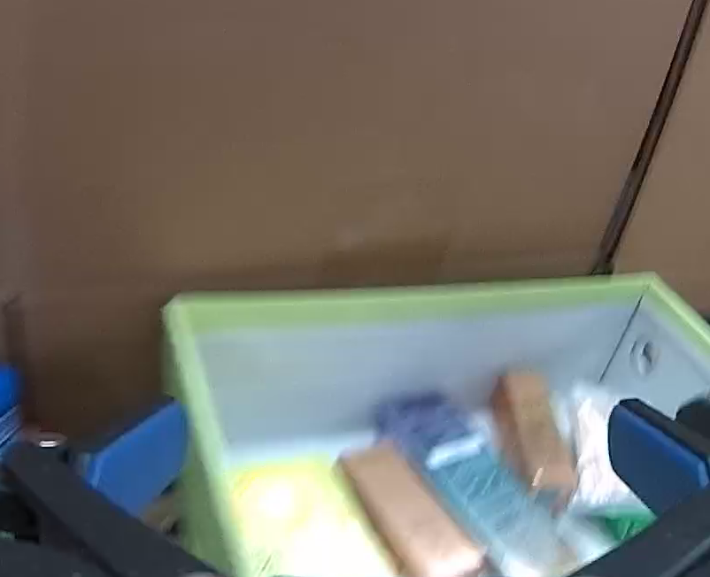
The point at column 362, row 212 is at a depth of 28 cm.
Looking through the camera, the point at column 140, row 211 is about 24 cm away.
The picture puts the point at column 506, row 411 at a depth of 33 cm.
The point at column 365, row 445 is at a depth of 32 cm.
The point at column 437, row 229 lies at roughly 31 cm from the camera.
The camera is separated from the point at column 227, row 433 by 29 cm.
